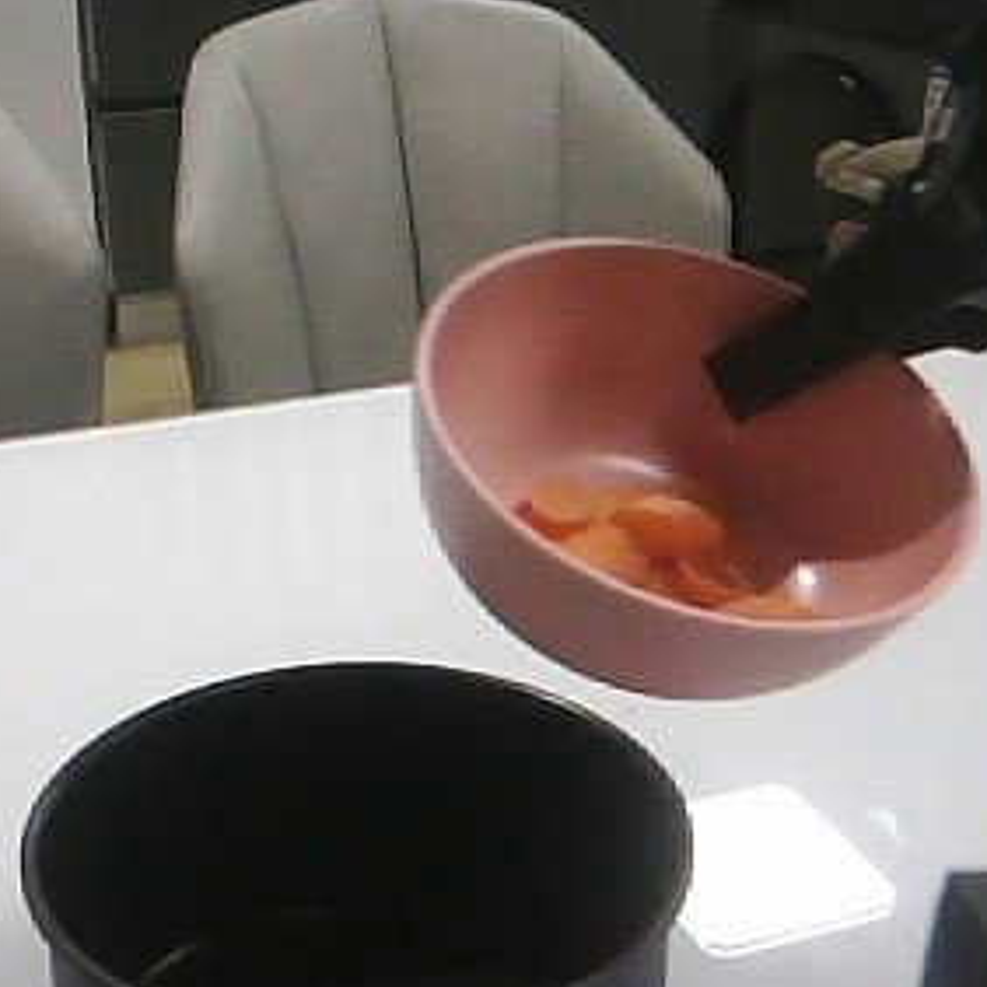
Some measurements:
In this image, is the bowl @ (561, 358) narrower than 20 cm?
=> Yes.
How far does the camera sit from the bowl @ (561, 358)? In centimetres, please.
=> 44.3 cm.
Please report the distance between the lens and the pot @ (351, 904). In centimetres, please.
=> 53.4 cm.
